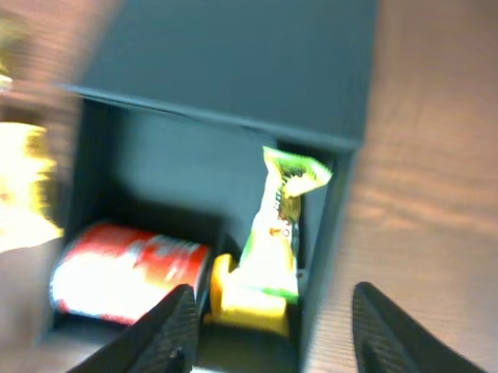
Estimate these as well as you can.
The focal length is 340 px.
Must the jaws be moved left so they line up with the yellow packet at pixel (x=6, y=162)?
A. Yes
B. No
A
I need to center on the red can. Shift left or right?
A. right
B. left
B
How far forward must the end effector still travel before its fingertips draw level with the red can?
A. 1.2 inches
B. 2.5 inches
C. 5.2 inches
C
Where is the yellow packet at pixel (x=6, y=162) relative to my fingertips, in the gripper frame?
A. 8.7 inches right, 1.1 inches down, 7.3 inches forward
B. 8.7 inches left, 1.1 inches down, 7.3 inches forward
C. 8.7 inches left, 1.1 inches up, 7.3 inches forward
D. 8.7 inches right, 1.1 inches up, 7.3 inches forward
B
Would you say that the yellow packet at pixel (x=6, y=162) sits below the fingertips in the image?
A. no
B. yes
A
